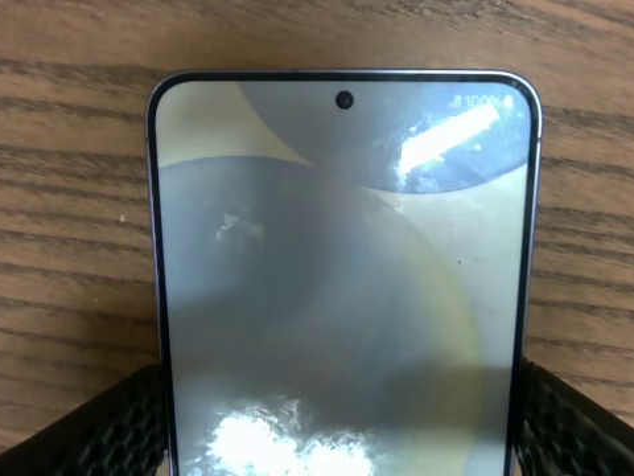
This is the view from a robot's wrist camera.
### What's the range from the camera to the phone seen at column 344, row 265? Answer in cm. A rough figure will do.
9

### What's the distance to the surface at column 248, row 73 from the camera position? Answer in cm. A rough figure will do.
8

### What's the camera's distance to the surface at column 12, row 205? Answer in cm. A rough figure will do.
9

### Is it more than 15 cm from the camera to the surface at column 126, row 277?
Nope.

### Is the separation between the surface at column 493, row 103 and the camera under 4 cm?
Nope.

